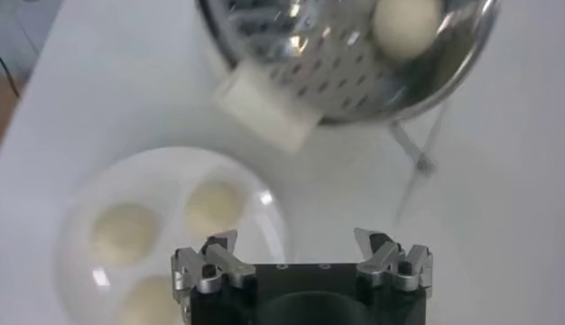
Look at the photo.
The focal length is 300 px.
<question>How far is the surface at (x=236, y=284) from me, looking through this camera (millimetres)? Roughly is fine. Don't use digits.</question>
<answer>One hundred forty-seven millimetres</answer>
<question>Please give distance of the surface at (x=332, y=201) from the surface at (x=319, y=168). Answer in millimetres. Roughly is fine. Don't use digits.</question>
<answer>Sixty-three millimetres</answer>
<question>The surface at (x=332, y=201) closer than 1000 millimetres to the lens? Write 1 for yes and 0 for no.</question>
<answer>1</answer>
<question>Which is the more distant of the surface at (x=319, y=168) and the surface at (x=352, y=48)?</question>
<answer>The surface at (x=319, y=168)</answer>
<question>Determine whether the surface at (x=17, y=292) is located at a distance greater than 940 millimetres from the camera. Write 1 for yes and 0 for no.</question>
<answer>0</answer>
<question>What's the distance to the surface at (x=11, y=226) from the camera position (millimetres)? Roughly is fine. Don't use digits.</question>
<answer>Three hundred seventy millimetres</answer>
<question>Distance, the surface at (x=17, y=292) to the surface at (x=11, y=226) (millimetres)? Roughly is fine. Don't use digits.</question>
<answer>Eighty-six millimetres</answer>
